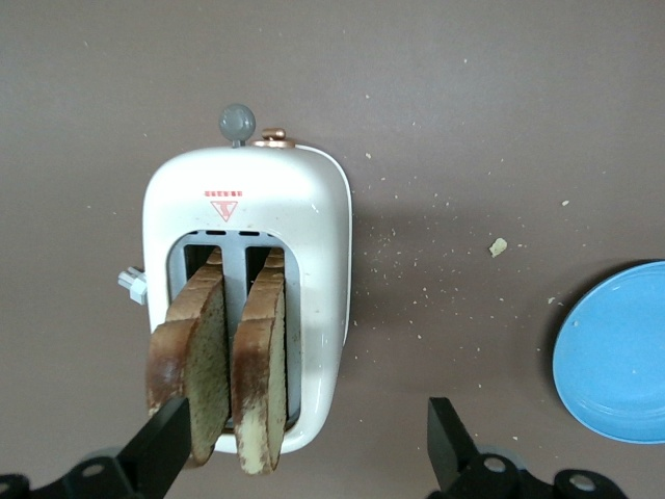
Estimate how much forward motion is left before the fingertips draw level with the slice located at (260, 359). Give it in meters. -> around 0.038 m
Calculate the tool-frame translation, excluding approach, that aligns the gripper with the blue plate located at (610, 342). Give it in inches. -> 11.6 in right; 2.0 in down
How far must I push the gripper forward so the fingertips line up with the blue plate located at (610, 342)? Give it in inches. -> around 9.7 in
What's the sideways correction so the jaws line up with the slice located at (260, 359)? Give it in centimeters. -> 2.8 cm left
